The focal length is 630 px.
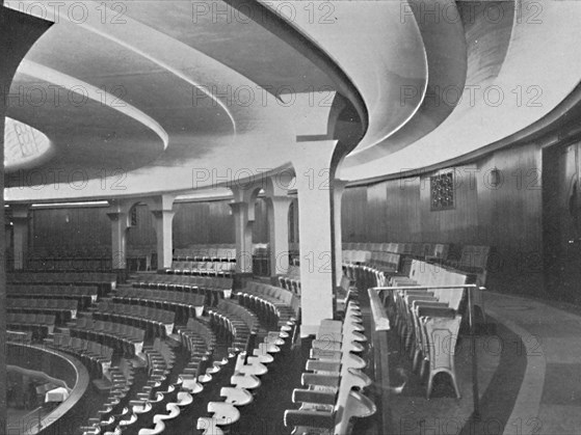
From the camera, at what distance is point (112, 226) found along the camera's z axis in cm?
2575

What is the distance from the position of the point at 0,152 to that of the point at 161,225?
21.1 meters

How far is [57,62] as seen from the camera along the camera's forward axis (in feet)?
25.3

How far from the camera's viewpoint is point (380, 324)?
4676mm

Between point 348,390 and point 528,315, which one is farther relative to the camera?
point 528,315

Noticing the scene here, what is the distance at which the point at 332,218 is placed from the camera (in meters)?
10.5

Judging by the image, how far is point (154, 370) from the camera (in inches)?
535

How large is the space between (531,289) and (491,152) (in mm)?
3459

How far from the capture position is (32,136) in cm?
1608

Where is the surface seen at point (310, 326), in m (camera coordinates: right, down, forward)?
(0.32, 1.77, 10.26)

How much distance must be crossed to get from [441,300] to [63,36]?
4799 mm

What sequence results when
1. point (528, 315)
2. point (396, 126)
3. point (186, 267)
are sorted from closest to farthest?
point (528, 315) < point (396, 126) < point (186, 267)

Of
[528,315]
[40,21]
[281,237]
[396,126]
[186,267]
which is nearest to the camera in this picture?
[40,21]

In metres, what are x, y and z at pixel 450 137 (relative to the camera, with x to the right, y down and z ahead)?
(3.80, -1.90, 15.00)

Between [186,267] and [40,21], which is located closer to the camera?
[40,21]

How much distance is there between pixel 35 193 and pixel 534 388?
23624mm

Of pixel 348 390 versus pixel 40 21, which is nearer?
pixel 40 21

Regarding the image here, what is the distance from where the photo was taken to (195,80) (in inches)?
332

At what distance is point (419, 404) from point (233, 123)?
8.20 meters

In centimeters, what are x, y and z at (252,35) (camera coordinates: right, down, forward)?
(-37, -174, 606)

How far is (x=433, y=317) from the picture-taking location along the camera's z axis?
4596 millimetres

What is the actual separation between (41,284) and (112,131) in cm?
1393

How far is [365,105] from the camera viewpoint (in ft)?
31.0
